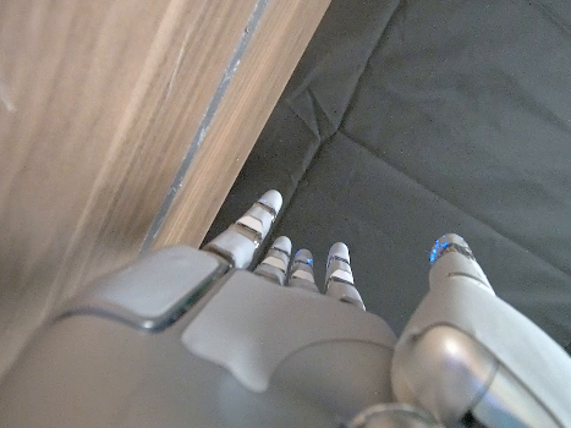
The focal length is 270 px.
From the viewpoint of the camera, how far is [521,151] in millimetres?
428

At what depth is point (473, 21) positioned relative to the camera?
0.382 metres

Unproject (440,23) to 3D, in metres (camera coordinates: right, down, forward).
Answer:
(0.235, -0.266, 0.389)

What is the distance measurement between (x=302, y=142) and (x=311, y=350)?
0.437 metres

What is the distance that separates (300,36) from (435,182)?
32.0 cm

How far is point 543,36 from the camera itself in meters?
0.373

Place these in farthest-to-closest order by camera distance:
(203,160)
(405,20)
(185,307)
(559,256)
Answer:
(559,256) > (405,20) > (203,160) > (185,307)

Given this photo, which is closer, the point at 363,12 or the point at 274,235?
the point at 363,12

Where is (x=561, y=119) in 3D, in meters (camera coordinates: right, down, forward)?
(0.471, -0.151, 0.403)

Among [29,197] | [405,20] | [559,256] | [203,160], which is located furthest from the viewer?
[559,256]

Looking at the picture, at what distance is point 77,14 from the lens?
84 millimetres

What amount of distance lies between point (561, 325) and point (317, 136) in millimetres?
685

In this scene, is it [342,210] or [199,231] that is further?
[342,210]

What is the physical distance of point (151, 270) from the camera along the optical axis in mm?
73

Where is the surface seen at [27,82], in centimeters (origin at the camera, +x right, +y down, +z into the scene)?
(-6.5, -3.1, 8.3)

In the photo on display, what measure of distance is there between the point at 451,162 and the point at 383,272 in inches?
9.23

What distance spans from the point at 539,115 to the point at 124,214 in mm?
593

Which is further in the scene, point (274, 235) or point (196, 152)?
point (274, 235)

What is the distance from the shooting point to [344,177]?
0.484 meters

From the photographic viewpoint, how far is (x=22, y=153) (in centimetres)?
9.4

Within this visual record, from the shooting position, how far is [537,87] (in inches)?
15.54

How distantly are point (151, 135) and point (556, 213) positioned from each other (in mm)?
664

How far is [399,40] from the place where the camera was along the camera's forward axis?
0.405m
